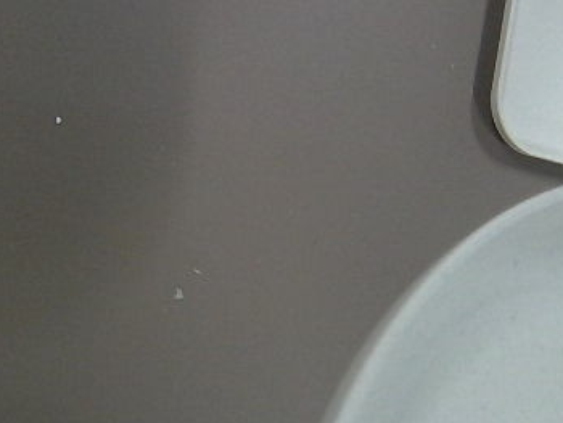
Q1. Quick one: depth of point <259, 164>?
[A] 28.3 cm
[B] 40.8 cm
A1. [B]

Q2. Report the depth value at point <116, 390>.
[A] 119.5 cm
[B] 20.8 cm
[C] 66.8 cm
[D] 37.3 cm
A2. [D]

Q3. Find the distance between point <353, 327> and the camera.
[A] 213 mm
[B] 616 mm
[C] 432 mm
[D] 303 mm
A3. [C]

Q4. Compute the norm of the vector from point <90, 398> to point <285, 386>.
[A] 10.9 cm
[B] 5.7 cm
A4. [A]

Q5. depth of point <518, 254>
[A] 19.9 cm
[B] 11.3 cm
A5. [A]

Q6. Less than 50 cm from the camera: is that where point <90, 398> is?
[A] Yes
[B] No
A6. [A]

